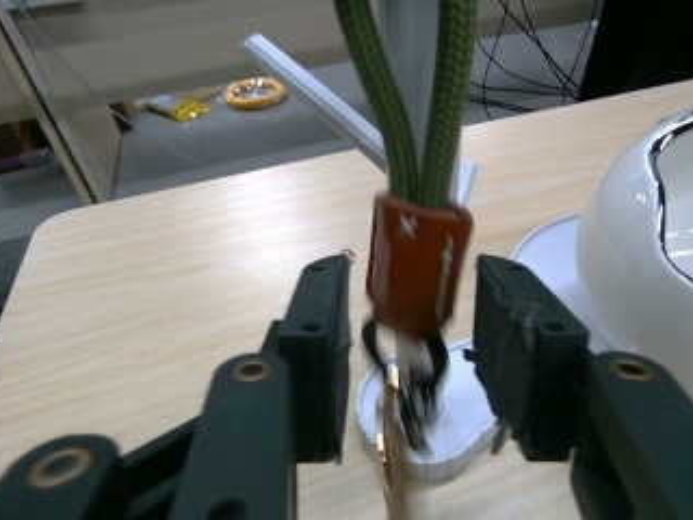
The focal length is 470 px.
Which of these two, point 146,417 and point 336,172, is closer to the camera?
point 146,417

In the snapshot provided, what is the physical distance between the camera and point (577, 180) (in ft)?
1.175

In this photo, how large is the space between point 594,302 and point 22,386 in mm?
285

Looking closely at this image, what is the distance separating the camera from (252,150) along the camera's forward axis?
172.7cm

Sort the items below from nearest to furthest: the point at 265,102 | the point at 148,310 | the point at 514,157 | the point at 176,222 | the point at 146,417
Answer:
the point at 146,417
the point at 148,310
the point at 176,222
the point at 514,157
the point at 265,102

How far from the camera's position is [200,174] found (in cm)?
162.2

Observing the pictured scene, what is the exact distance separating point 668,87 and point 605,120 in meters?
0.116

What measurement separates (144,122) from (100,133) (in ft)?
1.213

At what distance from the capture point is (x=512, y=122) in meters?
0.439

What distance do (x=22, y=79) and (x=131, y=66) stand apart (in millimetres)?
255

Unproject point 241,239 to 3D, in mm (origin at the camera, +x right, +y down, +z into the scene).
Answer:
(-73, -14, 336)

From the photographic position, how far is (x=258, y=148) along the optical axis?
1.743 m

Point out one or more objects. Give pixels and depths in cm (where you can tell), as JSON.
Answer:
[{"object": "green cord", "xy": [447, 100]}, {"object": "red-brown sleeve", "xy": [414, 265], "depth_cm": 9.1}, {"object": "metal clasp", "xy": [399, 404]}]

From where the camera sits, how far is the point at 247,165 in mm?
1646

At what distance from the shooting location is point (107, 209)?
381 mm

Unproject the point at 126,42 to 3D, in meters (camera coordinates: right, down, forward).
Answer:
(-0.567, -0.563, 1.244)

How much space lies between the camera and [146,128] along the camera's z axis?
191.0 cm

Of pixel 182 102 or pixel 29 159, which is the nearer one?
pixel 29 159
